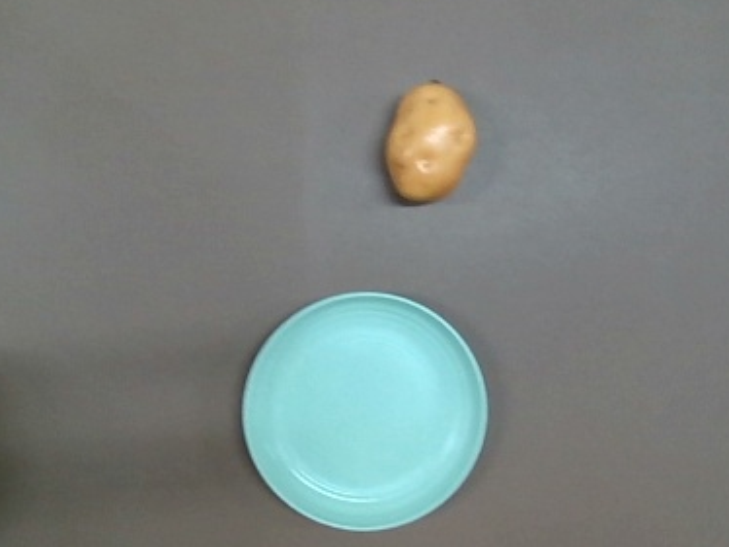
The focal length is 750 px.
How much distance separates the camera from pixel (593, 347) in cm?
Approximately 63.8 centimetres
Estimate how far from the lens pixel (418, 324) is. Answer in cm.
Approximately 62.2 centimetres
If I'm looking through this camera, how far away is pixel (10, 4) in cm?
Approximately 61.2 centimetres
Estimate depth: pixel (673, 485). Answer in cm.
Approximately 64.4 centimetres
Can you measure pixel (673, 485) to pixel (10, 4) in cm?
Approximately 68.3 centimetres
Judge whether pixel (692, 361) lies more than 33 centimetres away from the camera.
Yes
does pixel (650, 292) exceed 30 centimetres in distance from the camera
Yes
